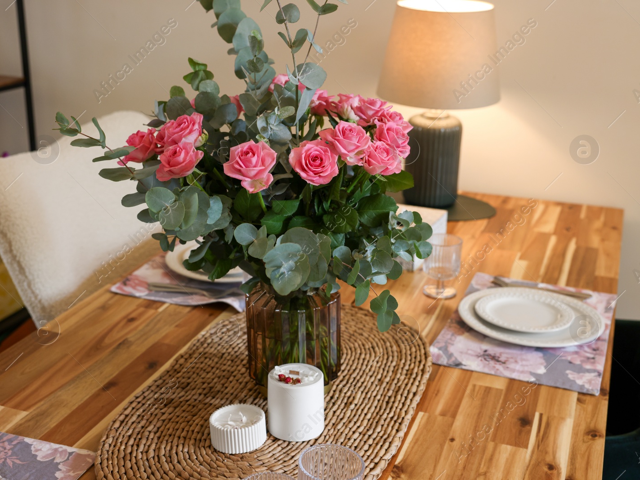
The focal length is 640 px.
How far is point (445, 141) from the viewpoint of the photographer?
1815 millimetres

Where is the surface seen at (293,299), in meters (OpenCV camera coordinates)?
(-0.04, 0.08, 0.91)

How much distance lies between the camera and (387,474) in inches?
32.3

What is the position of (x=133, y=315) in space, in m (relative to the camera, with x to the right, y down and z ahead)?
(-0.36, 0.14, 1.23)

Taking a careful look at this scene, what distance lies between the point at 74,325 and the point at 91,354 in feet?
0.40

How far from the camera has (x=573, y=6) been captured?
1801mm

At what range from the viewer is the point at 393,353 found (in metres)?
1.09

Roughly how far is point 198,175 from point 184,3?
5.22 ft

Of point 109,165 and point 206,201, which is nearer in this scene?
point 206,201

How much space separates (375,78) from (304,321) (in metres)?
1.34

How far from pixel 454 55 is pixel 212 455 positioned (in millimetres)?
1219

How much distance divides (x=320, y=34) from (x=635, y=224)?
1129 mm

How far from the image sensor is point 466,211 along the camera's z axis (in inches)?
73.7

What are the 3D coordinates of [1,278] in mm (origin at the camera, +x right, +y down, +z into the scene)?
(-1144, 137, 2296)

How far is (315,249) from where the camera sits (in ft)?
2.52

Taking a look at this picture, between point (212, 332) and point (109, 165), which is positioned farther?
point (109, 165)

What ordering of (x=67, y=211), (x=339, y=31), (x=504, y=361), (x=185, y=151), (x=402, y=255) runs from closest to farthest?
(x=185, y=151), (x=402, y=255), (x=504, y=361), (x=67, y=211), (x=339, y=31)

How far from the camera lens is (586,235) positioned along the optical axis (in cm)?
171

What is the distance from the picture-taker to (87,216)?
1.68 metres

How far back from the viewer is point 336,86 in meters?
2.12

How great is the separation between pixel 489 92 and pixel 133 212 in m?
1.05

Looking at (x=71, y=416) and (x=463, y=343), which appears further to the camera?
(x=463, y=343)

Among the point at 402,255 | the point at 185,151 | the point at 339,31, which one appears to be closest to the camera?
the point at 185,151
